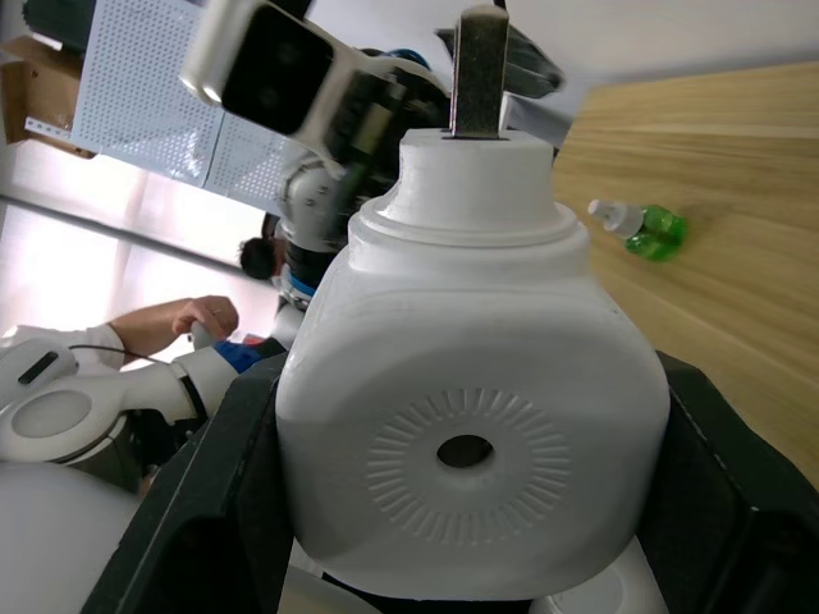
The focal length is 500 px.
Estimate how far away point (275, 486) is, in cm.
7.3
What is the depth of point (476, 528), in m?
0.077
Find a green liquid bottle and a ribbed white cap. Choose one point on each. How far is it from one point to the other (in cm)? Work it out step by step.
Green liquid bottle: at (653, 230), depth ≈ 40.1 cm
Ribbed white cap: at (621, 218), depth ≈ 39.7 cm
Gap across the image ≈ 2.9 cm
Depth gap = 40.1 - 39.7 = 0.4 cm
Straight-line distance = sqrt(gap across the image^2 + depth gap^2) = sqrt(2.9^2 + 0.4^2) = 2.9 cm
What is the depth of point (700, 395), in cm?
7.3
